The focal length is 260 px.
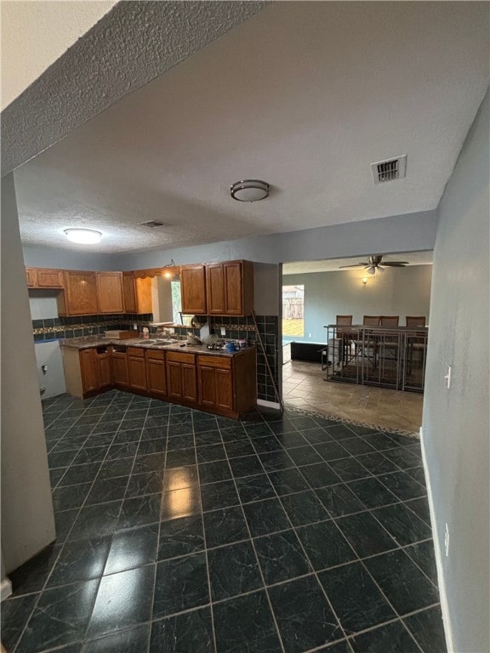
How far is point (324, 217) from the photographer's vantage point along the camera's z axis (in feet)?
9.32

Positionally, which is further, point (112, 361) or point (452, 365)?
point (112, 361)

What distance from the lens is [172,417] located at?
361cm

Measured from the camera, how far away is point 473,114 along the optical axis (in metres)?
1.21

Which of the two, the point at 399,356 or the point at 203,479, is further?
the point at 399,356

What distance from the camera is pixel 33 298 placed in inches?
168

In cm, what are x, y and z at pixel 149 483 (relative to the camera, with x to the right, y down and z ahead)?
(-87, 143, 234)

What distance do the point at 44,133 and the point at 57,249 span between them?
14.1ft

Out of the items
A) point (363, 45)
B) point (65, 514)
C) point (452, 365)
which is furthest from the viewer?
point (65, 514)

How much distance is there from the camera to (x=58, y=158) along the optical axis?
1.56 metres

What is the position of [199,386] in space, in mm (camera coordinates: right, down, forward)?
(-663, 874, 3750)

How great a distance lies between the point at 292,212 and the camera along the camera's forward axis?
8.75 ft

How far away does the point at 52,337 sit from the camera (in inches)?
178

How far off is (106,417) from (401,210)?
14.6ft

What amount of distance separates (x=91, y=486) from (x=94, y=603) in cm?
104

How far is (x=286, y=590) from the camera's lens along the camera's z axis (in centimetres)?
147

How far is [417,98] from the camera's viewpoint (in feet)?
3.71

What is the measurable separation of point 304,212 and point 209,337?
94.9 inches

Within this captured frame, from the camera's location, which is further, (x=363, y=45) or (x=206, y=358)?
(x=206, y=358)

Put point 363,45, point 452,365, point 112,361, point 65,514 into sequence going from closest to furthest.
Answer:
1. point 363,45
2. point 452,365
3. point 65,514
4. point 112,361

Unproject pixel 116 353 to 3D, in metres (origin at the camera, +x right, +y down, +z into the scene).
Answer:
(-2.31, 0.48, 4.61)

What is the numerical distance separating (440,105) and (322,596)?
2569 millimetres

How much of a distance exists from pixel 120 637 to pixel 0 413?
52.1 inches
